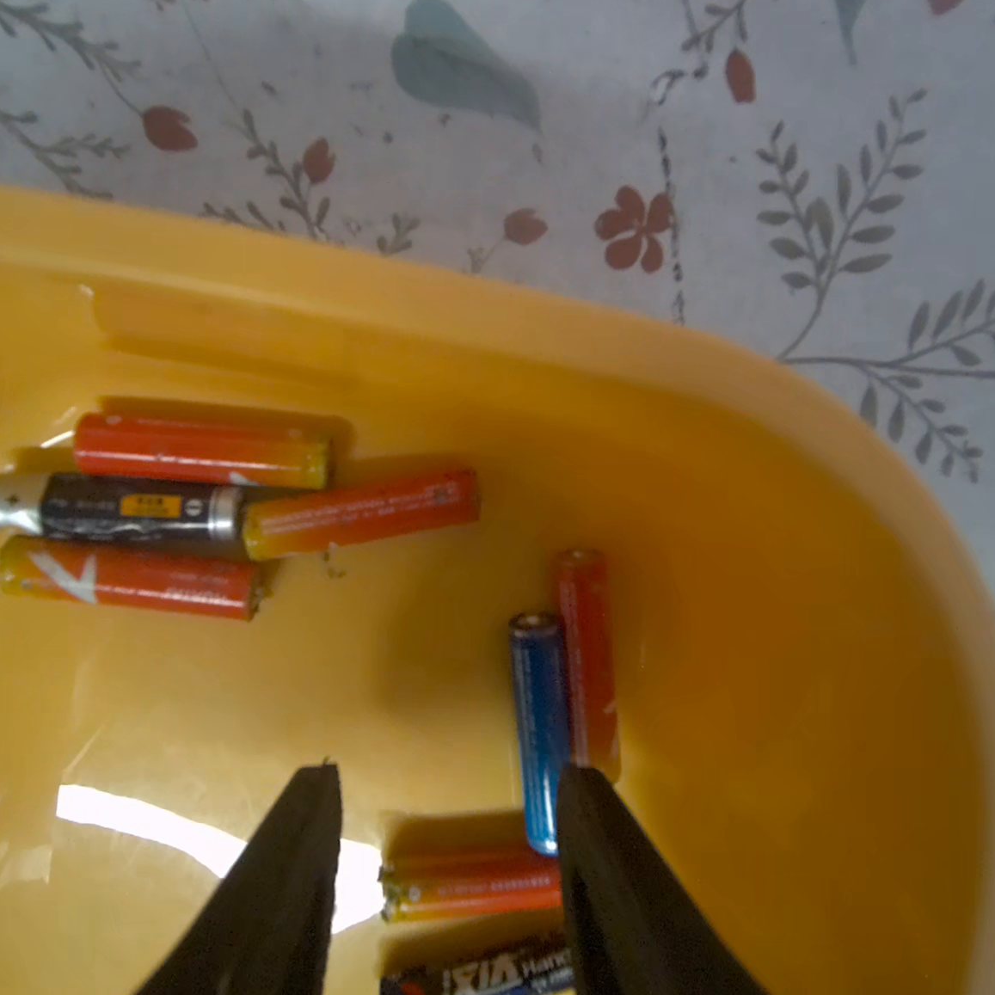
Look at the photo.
Looking down the gripper's axis, the fingertips are behind the blue battery at (x=537, y=729) by 18 millimetres.
Looking down the gripper's axis, the fingertips are behind the orange battery at (x=468, y=886) by 6 millimetres.
Measured against the claw, the blue battery at (x=537, y=729) lies right.
In image space, the end effector points at the orange battery at (x=468, y=886) after moving down.
The left-right offset of the orange battery at (x=468, y=886) with respect to the end effector is 4 millimetres to the right.
